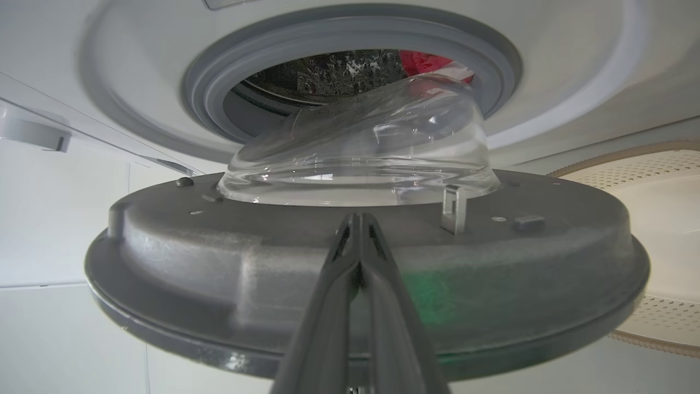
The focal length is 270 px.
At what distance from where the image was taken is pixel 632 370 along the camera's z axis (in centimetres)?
37.8

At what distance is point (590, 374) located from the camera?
433mm

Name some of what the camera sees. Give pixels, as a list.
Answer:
- washing machine door (219, 262)

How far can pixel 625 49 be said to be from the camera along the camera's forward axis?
0.455ft
